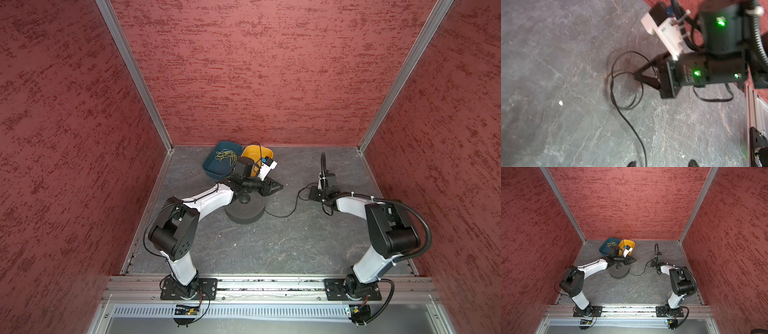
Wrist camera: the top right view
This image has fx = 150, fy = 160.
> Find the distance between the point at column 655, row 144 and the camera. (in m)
about 0.295 meters
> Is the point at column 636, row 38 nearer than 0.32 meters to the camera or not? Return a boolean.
false
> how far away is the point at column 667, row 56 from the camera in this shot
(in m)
about 0.251 meters
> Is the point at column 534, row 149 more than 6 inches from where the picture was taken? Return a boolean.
true
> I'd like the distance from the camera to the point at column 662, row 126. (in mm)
about 321 millimeters
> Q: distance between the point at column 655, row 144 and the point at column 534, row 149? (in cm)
about 18.6 centimeters
